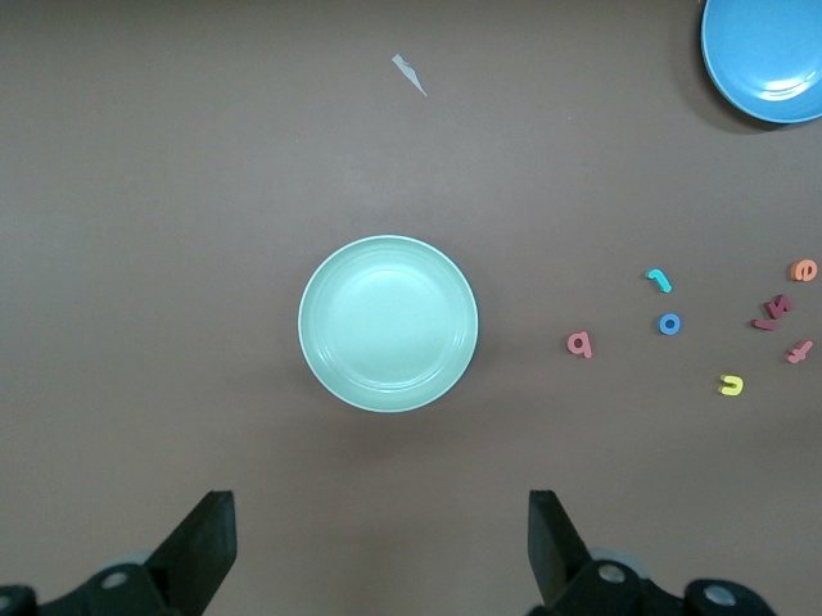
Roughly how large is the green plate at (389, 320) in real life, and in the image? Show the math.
True span: about 19.7 cm
Edges: (298, 324), (477, 324)
Span in the image = 477 - 298 = 179 px
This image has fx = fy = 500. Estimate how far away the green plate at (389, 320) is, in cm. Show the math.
Depth = focal length * true span / span in the image = 500 * 19.7 / 179 = 55.0 cm
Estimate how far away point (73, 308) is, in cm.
56.4
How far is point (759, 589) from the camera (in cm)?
62.6
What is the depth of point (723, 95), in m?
0.551
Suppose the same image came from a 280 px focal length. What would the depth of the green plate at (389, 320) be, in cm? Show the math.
Depth = focal length * true span / span in the image = 280 * 19.7 / 179 = 30.8 cm
